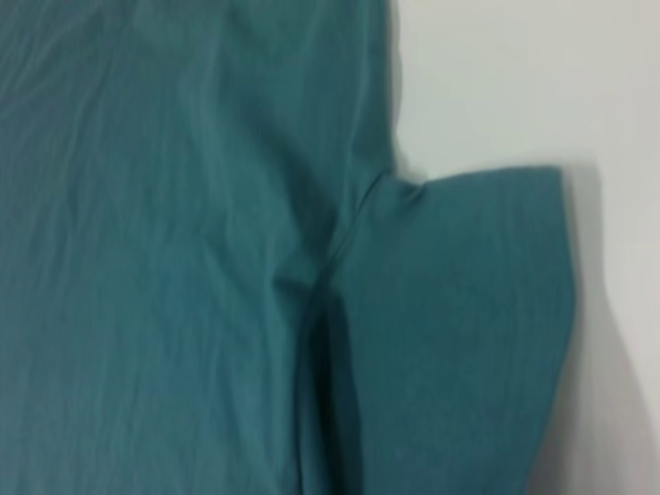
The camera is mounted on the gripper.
Estimate how far from the lens pixel (391, 259) is. (Unit: meters) Return JSON.
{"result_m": 0.258}
Depth reading at pixel (101, 240), in meters? Return JSON.
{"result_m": 0.389}
What's the depth to pixel (450, 254), in meters? Return JSON.
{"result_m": 0.244}
